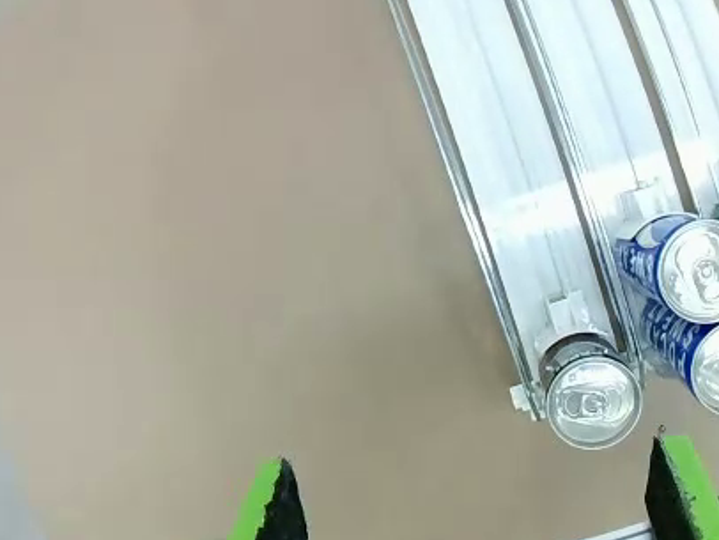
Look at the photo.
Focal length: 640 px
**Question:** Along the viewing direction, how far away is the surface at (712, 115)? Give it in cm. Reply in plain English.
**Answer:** In camera coordinates, the surface at (712, 115) has a depth of 39.3cm.

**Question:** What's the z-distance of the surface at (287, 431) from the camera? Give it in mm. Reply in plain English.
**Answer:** In camera coordinates, the surface at (287, 431) has a depth of 495mm.

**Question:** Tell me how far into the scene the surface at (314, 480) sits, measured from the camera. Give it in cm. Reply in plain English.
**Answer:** The range from the camera to the surface at (314, 480) is 49.5cm.

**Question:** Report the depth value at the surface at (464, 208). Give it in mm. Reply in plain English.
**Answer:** The surface at (464, 208) is at a depth of 444mm.

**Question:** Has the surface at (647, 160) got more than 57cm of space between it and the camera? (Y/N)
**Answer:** N.

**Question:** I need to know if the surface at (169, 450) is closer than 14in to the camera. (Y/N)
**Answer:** N.

